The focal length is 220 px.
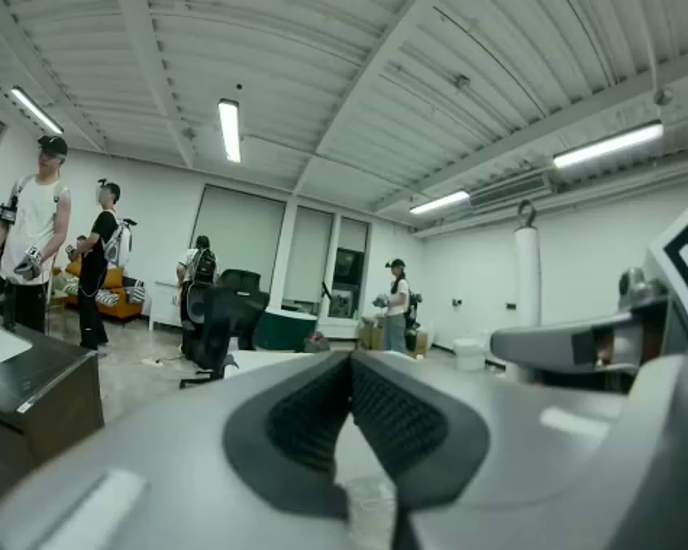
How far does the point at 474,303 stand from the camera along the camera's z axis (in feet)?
11.886

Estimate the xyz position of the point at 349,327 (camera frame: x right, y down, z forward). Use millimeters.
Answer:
(115, 1059, 4338)

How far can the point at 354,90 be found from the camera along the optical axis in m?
1.363

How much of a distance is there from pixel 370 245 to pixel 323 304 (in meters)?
1.542

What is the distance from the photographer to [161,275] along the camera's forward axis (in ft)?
9.874

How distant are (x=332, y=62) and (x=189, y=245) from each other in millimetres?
3429

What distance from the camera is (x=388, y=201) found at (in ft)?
12.487

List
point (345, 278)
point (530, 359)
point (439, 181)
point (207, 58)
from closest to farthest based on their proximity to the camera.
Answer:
1. point (530, 359)
2. point (207, 58)
3. point (439, 181)
4. point (345, 278)

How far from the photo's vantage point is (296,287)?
4.005 m

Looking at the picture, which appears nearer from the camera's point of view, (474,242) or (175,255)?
(175,255)

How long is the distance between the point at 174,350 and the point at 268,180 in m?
2.990

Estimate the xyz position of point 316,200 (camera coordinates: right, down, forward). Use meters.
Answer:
(-0.543, -1.459, 4.066)

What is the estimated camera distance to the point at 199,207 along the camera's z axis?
3.235m

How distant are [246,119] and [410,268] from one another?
422.9 centimetres

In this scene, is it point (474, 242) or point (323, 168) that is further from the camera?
point (474, 242)

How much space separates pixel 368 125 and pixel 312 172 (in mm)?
1472

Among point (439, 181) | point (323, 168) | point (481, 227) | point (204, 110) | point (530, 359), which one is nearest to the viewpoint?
point (530, 359)

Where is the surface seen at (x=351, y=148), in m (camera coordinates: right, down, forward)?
(0.097, -1.619, 2.487)

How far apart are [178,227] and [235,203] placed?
1.080 meters

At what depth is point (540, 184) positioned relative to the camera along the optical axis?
80.13 inches

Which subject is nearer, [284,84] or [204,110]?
[284,84]

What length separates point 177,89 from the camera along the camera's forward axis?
140.9 cm

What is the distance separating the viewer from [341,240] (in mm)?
4414
